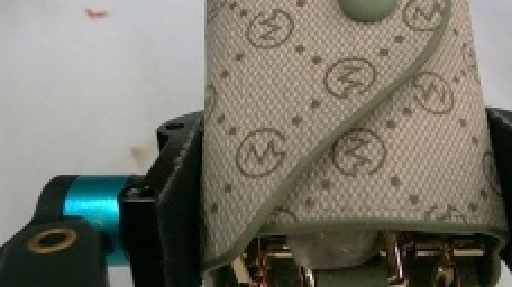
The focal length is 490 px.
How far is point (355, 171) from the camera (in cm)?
8.6
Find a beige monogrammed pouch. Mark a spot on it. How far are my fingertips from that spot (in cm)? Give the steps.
Where the fingertips would meet: at (347, 200), depth: about 11.2 cm
Beige monogrammed pouch: at (346, 149), depth: about 8.7 cm
Ahead = object depth - fingertip depth = 8.7 - 11.2 = -2.5 cm
Right of the fingertips: about -0.2 cm
Down from the fingertips: about -1.1 cm
Distance = sqrt(ahead^2 + right^2 + down^2) = sqrt((-2.5)^2 + (-0.2)^2 + (-1.1)^2) = 2.7 cm
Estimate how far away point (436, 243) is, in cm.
9.1
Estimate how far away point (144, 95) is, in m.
0.218
